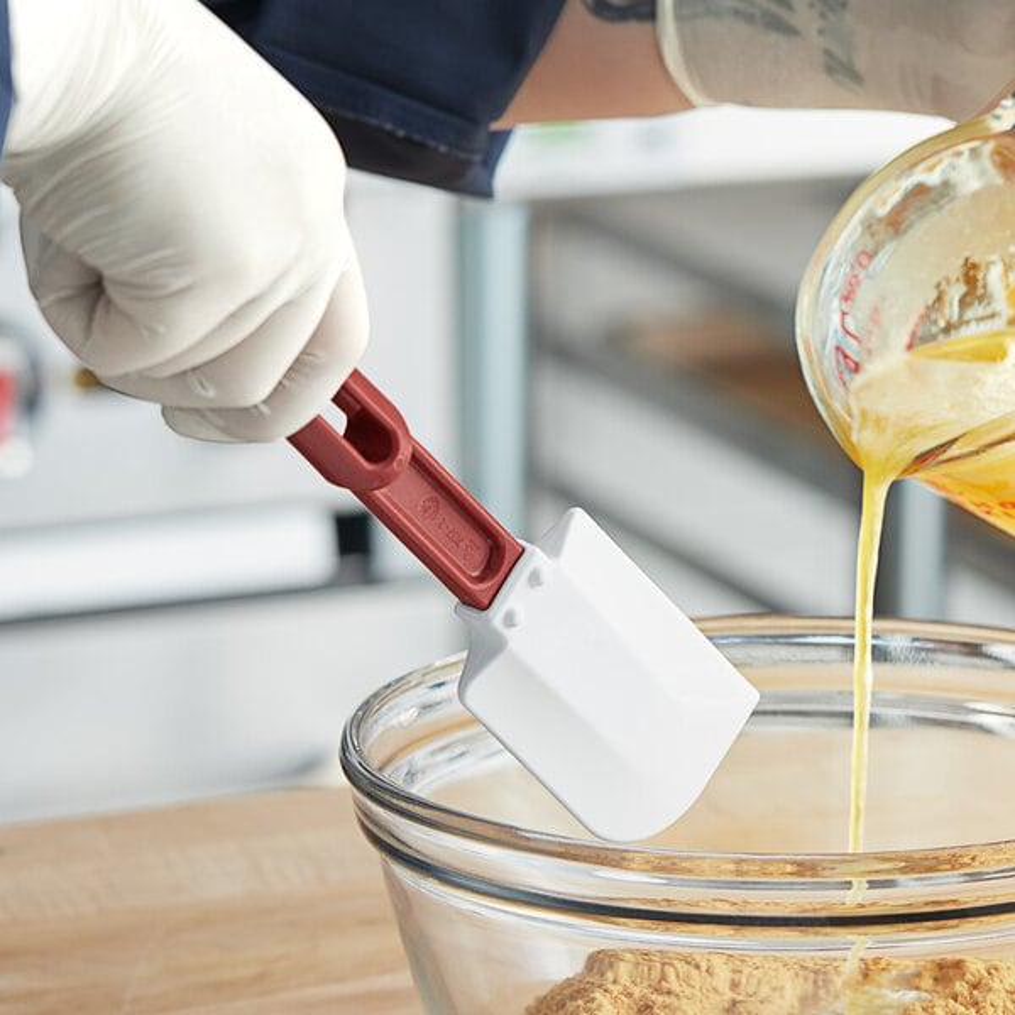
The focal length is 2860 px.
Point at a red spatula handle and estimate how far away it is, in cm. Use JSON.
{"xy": [410, 493], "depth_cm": 91.7}
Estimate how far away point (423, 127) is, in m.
1.182
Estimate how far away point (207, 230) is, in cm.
85.2
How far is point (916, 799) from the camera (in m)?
1.053
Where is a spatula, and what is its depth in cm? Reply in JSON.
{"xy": [550, 635], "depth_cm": 91.1}
